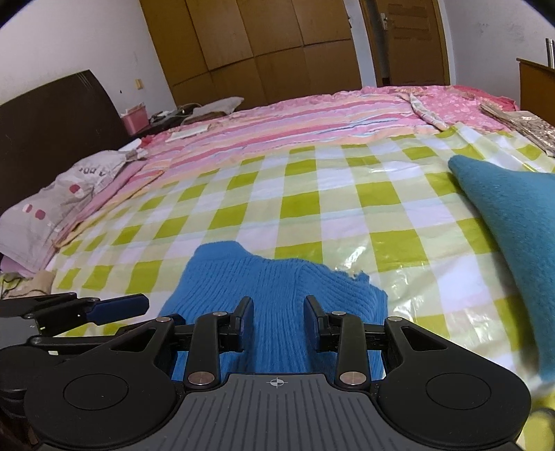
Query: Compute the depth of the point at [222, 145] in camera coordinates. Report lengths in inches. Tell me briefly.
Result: Seen from the camera, the point at [222, 145] lies at a depth of 29.6 inches.
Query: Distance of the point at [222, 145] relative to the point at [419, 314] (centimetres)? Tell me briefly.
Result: The real-world distance between the point at [419, 314] and the point at [222, 145] is approximately 72.3 centimetres.
